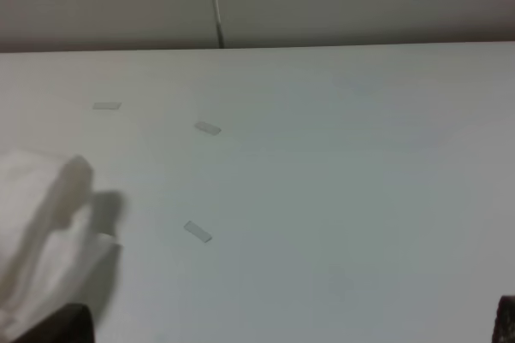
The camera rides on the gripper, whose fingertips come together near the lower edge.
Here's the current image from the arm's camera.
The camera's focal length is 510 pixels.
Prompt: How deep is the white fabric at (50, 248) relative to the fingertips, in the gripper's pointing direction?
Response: I'd say 9.8 inches.

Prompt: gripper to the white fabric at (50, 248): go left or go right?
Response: The answer is left.

